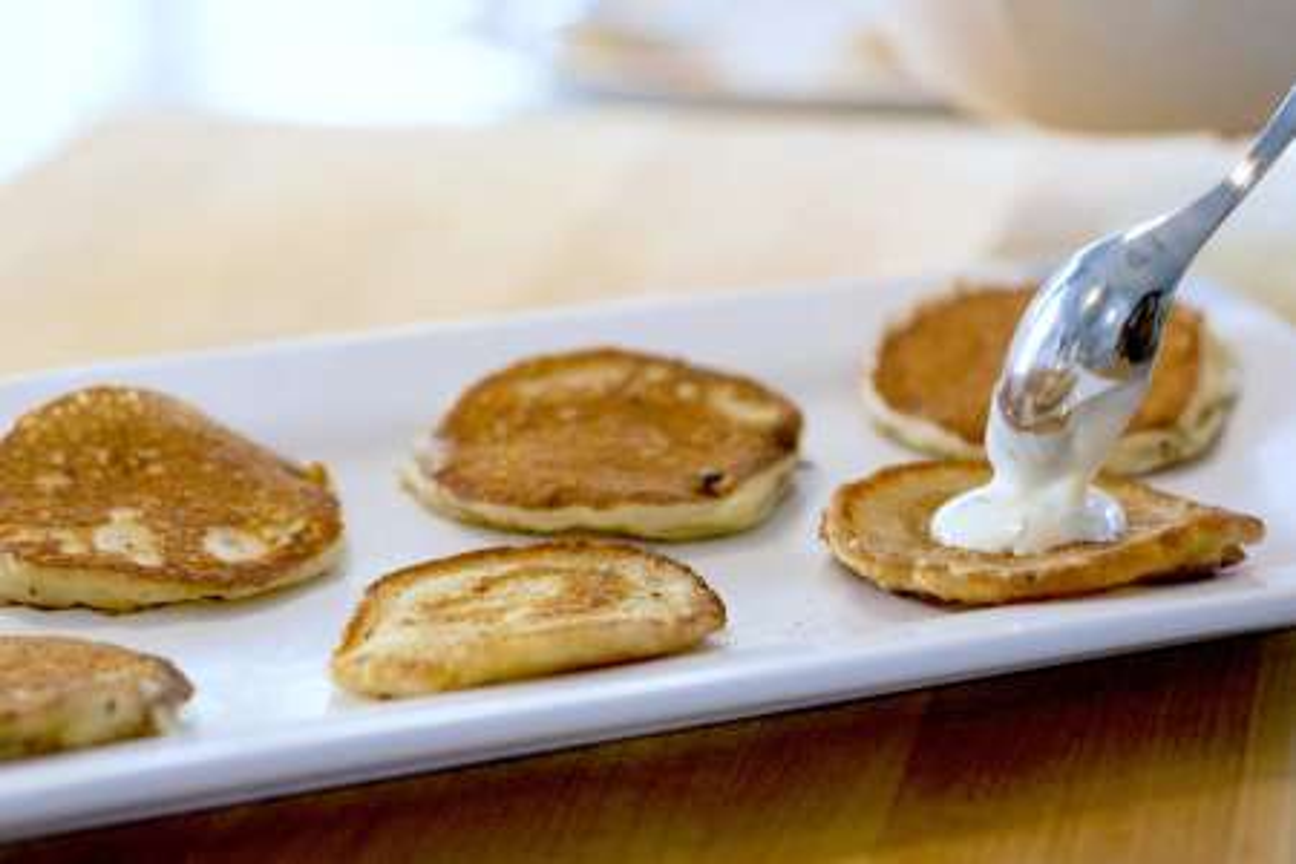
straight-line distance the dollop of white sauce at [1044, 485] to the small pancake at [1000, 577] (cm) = 3.1
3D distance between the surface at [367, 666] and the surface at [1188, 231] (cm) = 16.2
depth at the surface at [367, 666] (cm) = 52.7
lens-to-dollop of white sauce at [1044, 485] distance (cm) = 57.6
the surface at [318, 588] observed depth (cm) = 59.3
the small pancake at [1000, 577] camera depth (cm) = 55.0
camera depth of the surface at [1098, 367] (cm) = 57.7
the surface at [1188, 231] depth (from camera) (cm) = 57.5
